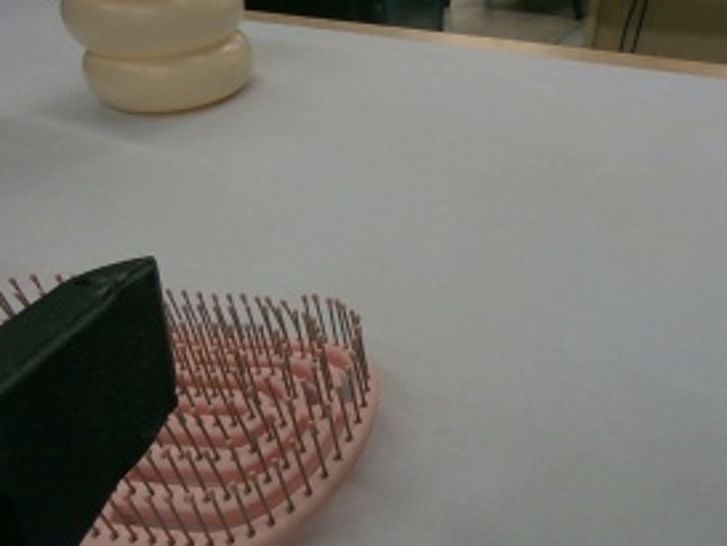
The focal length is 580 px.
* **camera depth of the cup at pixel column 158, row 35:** 33cm.
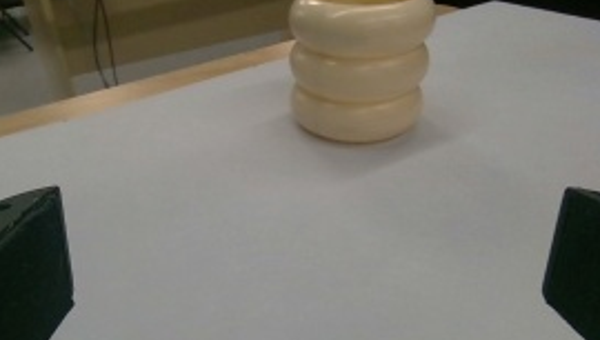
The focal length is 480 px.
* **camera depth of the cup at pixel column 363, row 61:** 34cm.
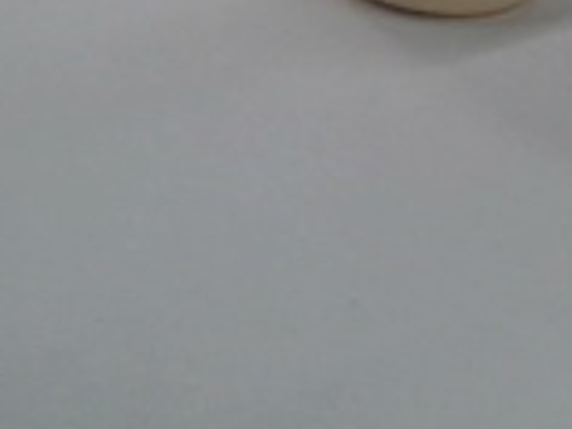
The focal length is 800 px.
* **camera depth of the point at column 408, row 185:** 25cm.
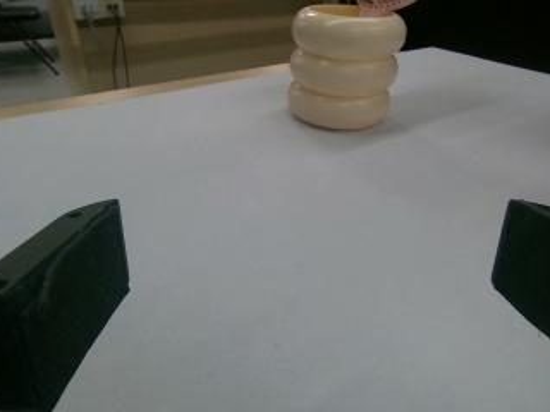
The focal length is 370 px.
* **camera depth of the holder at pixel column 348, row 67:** 32cm.
